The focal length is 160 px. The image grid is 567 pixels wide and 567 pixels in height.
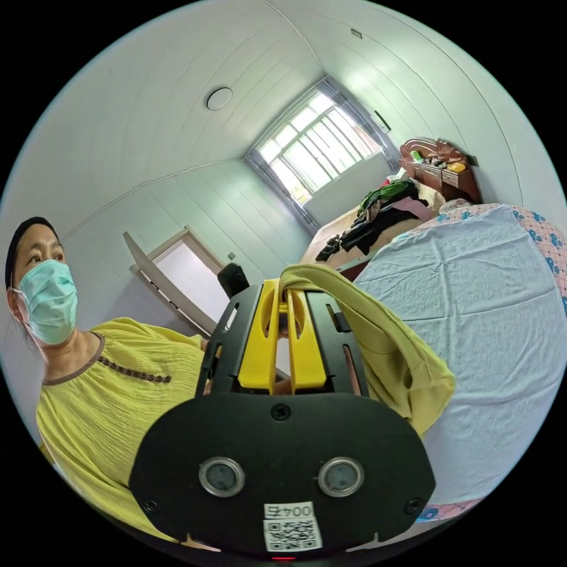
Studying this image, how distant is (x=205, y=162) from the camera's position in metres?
2.60

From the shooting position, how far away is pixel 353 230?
1927 millimetres

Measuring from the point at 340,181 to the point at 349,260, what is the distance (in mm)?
2306

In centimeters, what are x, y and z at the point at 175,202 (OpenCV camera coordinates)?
(-185.7, -145.7, 223.4)

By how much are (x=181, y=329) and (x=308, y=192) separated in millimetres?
3817

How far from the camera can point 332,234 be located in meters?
2.56

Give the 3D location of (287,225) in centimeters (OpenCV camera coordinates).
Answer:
(7.5, -146.3, 366.5)

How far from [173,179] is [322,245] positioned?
2966mm

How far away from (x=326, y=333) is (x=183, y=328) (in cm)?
256.7

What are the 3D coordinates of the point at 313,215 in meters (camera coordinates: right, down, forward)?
(0.697, -1.766, 3.763)

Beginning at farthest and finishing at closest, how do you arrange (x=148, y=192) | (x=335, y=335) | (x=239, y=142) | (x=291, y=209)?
(x=291, y=209), (x=239, y=142), (x=148, y=192), (x=335, y=335)

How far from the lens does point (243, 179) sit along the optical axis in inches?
125.39

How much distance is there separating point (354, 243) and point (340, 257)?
0.816ft

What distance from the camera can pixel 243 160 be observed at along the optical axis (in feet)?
10.82

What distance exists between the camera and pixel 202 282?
8.389 ft

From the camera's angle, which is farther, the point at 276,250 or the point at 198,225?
the point at 276,250

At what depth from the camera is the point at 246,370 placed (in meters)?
0.06

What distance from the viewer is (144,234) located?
1887 mm

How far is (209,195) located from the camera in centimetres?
264.1

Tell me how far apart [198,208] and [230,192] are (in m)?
0.82

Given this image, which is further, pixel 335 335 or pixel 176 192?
pixel 176 192

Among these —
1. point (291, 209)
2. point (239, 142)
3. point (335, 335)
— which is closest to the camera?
point (335, 335)
